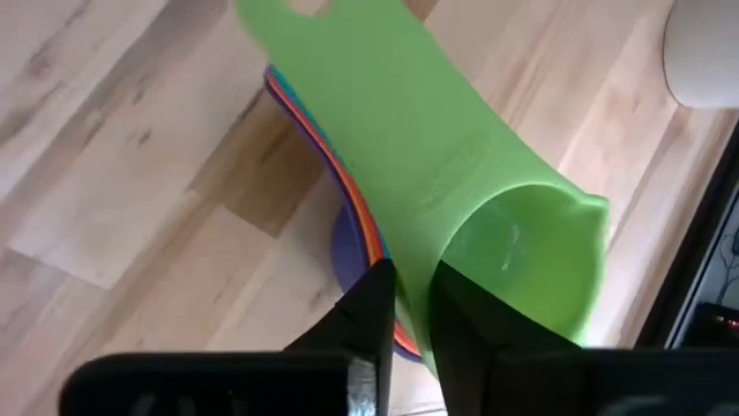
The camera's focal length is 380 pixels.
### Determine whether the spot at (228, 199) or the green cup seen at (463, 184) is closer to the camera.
The green cup seen at (463, 184), it seems.

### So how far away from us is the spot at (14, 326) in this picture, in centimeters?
13.2 centimeters.

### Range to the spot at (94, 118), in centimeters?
Depth: 13.5 centimeters.

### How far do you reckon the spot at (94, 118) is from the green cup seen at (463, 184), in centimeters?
Best guess: 13.4 centimeters.

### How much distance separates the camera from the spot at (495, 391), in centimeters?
Maybe 5.8 centimeters.

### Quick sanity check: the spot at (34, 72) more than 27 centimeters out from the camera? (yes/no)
No

